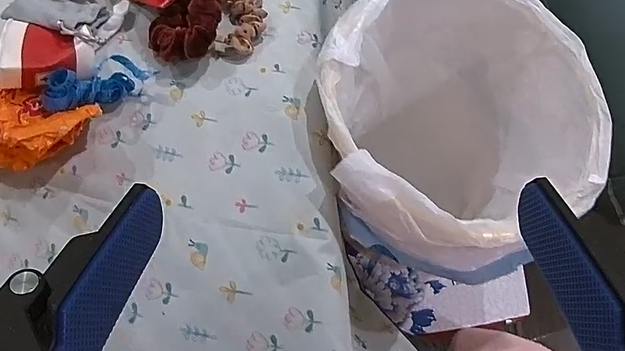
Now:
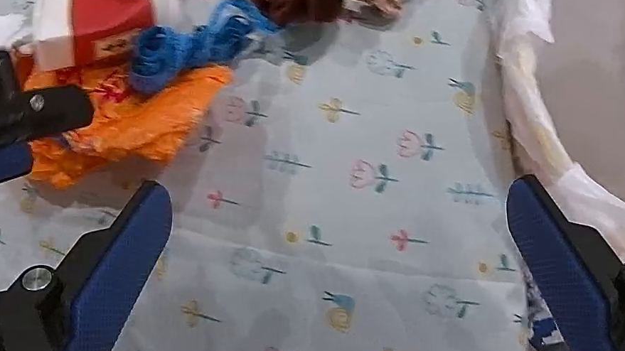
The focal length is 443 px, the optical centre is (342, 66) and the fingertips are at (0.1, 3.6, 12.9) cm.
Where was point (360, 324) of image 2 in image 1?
[212, 263]
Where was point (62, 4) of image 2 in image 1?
[18, 43]
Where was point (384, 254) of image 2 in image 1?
[229, 215]
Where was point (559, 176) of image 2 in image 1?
[345, 157]
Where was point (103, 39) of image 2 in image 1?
[41, 73]
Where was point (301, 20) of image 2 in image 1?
[180, 57]
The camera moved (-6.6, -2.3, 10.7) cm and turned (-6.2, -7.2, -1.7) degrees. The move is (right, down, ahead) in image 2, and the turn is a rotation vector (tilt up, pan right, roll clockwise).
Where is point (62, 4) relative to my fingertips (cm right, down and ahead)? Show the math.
Same point in image 1: (18, 43)
Lens distortion: too large to triangulate
Estimated depth ≈ 20.9 cm
Right of the camera ≈ -15.6 cm
Down from the camera ≈ -3.4 cm
From the fingertips = (right, down, depth) − fingertips = (-15.6, -3.4, 20.9) − (0.1, 3.6, 12.9) = (-15.7, -7.0, 8.0) cm
Would the fingertips close on that exact spot? no
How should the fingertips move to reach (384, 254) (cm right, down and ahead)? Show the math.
Same point in image 1: (229, 215)
Lens distortion: too large to triangulate
Estimated depth ≈ 20.5 cm
Right of the camera ≈ 2.1 cm
Down from the camera ≈ 9.3 cm
From the fingertips = (right, down, depth) − fingertips = (2.1, 9.3, 20.5) − (0.1, 3.6, 12.9) = (2.0, 5.7, 7.6) cm
Would the fingertips close on that exact spot? no
